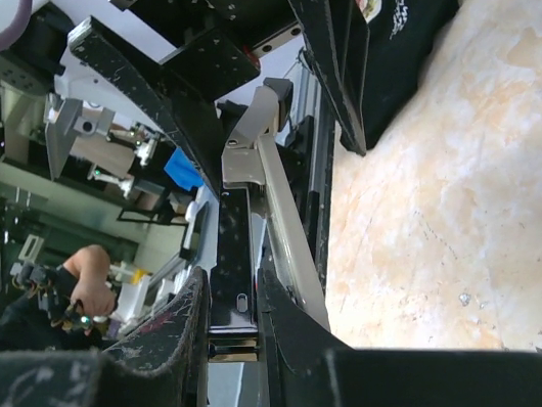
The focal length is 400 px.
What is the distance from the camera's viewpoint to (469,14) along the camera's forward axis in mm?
402

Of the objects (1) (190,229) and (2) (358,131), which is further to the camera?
(1) (190,229)

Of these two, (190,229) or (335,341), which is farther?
(190,229)

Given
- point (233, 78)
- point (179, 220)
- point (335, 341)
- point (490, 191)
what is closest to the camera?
point (335, 341)

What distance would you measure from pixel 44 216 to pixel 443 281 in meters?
5.441

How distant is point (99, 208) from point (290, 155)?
4909 mm

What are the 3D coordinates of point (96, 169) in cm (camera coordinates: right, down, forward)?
(-149.1, -29.3, 335.4)

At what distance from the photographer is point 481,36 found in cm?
37.6

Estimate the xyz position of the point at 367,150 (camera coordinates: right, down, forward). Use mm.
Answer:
(110, -60, 468)

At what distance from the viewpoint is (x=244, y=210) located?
0.178m

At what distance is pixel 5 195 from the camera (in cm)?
471.8

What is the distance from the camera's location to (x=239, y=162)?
0.211 m

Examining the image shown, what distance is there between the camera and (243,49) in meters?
0.239

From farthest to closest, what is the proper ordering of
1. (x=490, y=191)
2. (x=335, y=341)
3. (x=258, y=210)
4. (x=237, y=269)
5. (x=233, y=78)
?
(x=490, y=191) → (x=233, y=78) → (x=258, y=210) → (x=237, y=269) → (x=335, y=341)

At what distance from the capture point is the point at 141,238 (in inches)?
205.53

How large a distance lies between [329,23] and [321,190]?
0.357 meters

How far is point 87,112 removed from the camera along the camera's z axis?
95.0 cm

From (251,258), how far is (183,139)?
3.99 inches

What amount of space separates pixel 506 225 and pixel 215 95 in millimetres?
216

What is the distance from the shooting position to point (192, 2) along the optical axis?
0.701 feet

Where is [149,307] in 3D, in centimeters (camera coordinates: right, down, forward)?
(-32.9, 28.1, 105.7)

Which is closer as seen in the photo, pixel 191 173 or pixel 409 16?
pixel 409 16

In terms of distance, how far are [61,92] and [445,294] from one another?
18.48 inches
